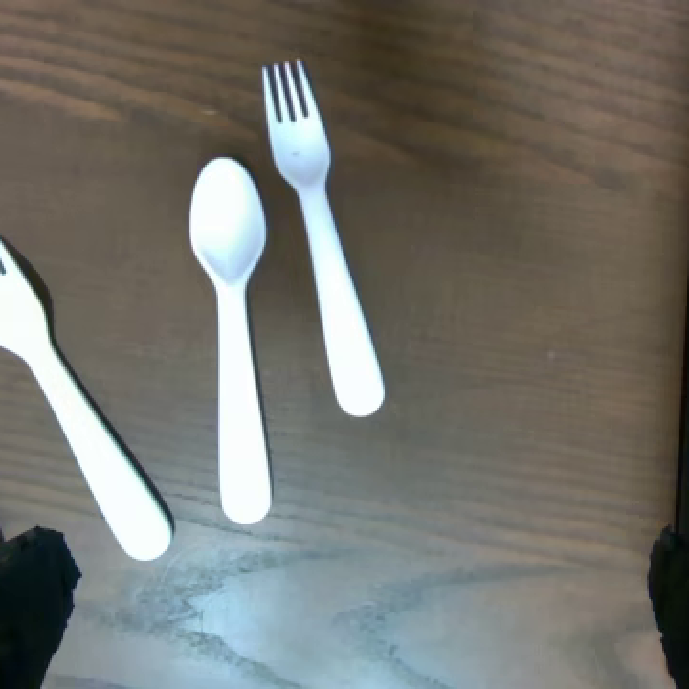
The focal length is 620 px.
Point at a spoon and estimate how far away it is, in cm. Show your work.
Position in the image: (224, 211)
Opposite edges: (226, 157), (234, 521)
Span in pixels = sqrt((234 - 226)^2 + (521 - 157)^2) = 364 px
True span: about 16.2 cm
Distance from the camera = focal length * true span / span in pixels = 620 * 16.2 / 364 = 27.6 cm
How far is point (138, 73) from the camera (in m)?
0.28
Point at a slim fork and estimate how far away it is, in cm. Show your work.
Position in the image: (293, 115)
Opposite edges: (280, 65), (367, 414)
Span in pixels = sqrt((367 - 280)^2 + (414 - 65)^2) = 360 px
True span: about 16.5 cm
Distance from the camera = focal length * true span / span in pixels = 620 * 16.5 / 360 = 28.4 cm
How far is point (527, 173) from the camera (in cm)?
29.5
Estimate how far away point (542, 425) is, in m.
0.29
